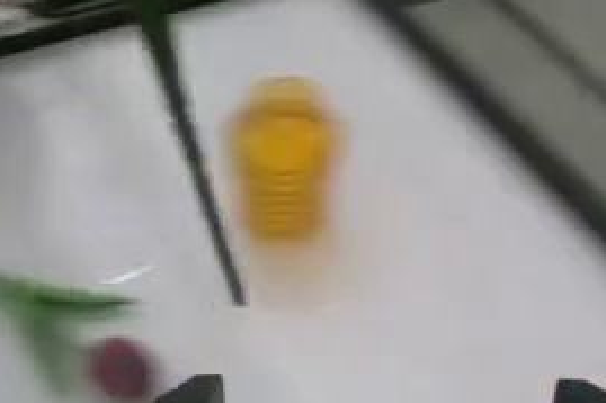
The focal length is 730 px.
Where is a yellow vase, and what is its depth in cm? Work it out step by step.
Pixel: (284, 156)
Edges: (280, 77), (280, 246)
Size in the image = 246 − 77 = 169 px
Physical size ≈ 11.3 cm
Distance from the camera = focal length × physical size ÷ size in the image = 730 × 11.3 ÷ 169 = 48.8 cm
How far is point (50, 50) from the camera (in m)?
0.63
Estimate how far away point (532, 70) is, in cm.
202.3
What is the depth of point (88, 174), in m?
0.54
